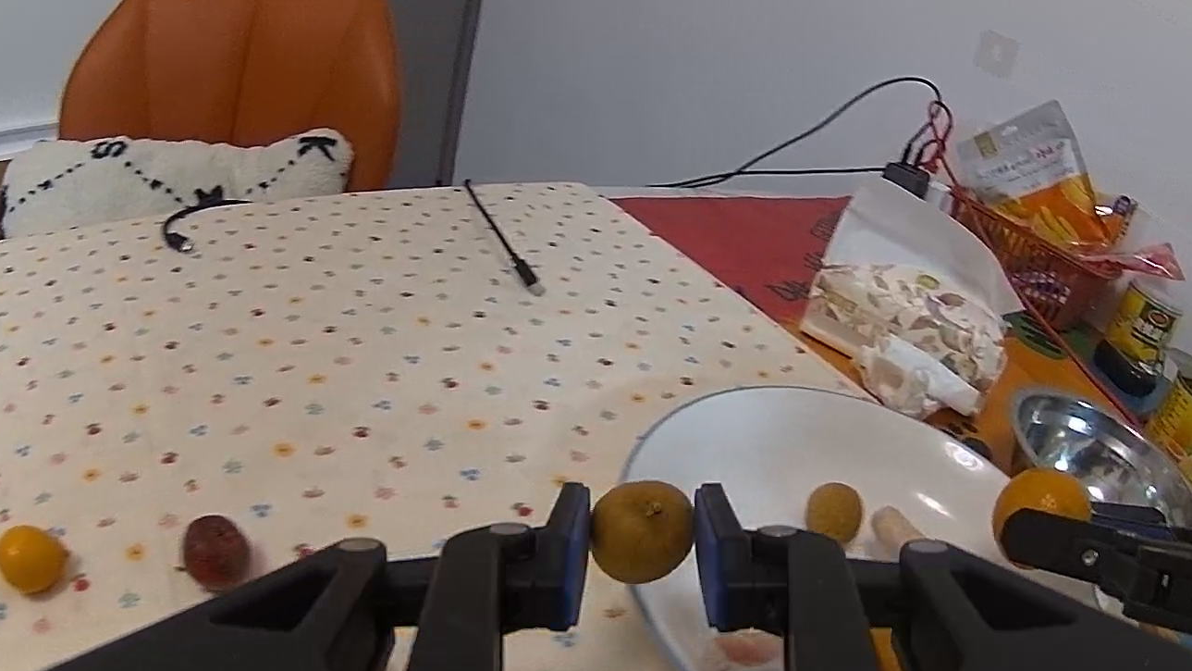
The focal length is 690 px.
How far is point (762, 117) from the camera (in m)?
1.04
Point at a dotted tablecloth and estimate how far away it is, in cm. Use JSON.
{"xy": [239, 349], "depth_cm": 30.1}
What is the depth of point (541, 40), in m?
1.45
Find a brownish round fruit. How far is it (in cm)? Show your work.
Pixel: (643, 531)
Opposite edges: (642, 481), (642, 583)
Size in the image = 583 - 481 = 102 px
Physical size ≈ 2.2 cm
Distance = focal length · physical size / size in the image = 690 · 2.2 / 102 = 14.9 cm
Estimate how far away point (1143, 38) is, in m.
0.58
